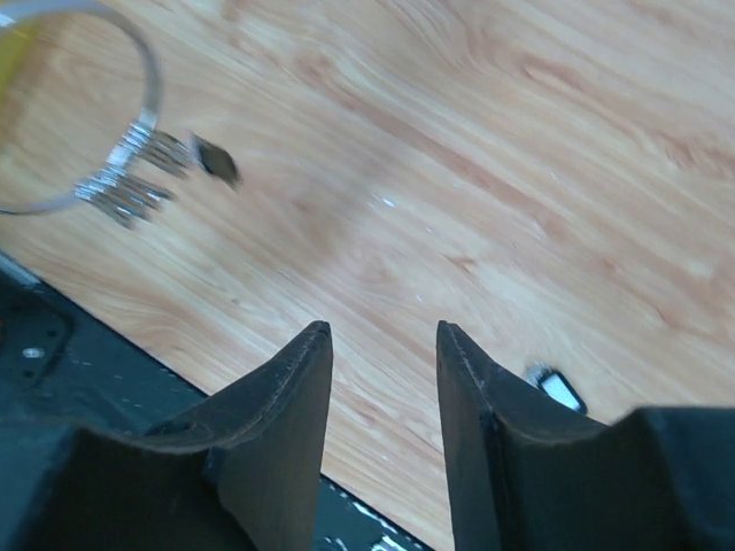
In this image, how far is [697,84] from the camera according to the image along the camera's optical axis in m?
0.360

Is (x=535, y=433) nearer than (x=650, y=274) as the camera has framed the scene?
Yes

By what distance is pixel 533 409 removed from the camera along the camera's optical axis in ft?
0.259

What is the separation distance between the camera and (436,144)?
1.264 feet

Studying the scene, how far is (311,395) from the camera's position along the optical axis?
0.111m

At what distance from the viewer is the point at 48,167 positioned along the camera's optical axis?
16.83 inches

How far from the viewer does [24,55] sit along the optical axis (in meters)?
0.428

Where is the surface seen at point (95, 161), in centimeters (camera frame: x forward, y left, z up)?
(42.2, 22.9, 9.7)

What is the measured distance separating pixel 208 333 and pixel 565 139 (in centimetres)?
32.4

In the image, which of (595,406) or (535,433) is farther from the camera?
(595,406)

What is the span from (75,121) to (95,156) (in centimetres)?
3.6

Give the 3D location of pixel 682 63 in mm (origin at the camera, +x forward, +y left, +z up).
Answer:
(361, -240, 161)

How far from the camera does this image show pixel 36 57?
16.85 inches

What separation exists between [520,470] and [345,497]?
0.375m

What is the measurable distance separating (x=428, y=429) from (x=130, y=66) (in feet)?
1.275

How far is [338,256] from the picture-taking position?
396 mm

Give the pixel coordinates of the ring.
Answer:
(153, 86)

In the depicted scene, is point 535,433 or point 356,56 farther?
point 356,56
